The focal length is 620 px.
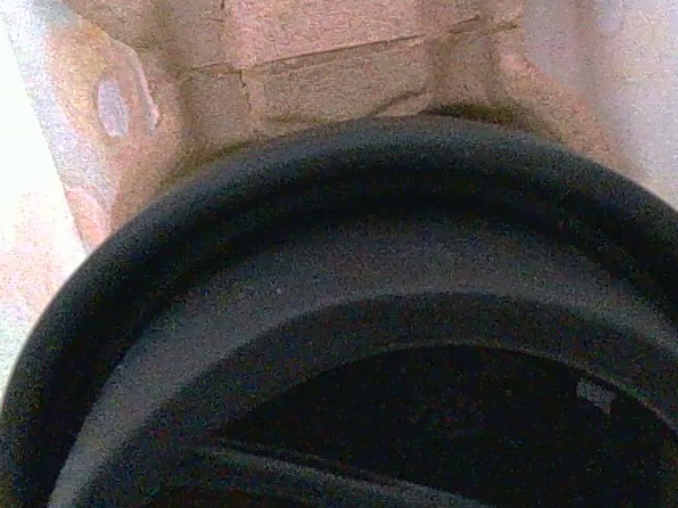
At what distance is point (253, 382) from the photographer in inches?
2.08

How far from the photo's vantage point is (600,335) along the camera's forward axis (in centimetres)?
5.3

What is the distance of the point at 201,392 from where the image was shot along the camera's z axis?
5.3cm

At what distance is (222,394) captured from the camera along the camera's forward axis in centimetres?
5.3

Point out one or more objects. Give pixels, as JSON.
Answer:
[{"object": "takeout coffee", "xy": [390, 384]}, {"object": "moulded cardboard carrier", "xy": [344, 18]}]

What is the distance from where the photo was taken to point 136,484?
0.06 meters

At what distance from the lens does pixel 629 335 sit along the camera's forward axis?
0.175ft
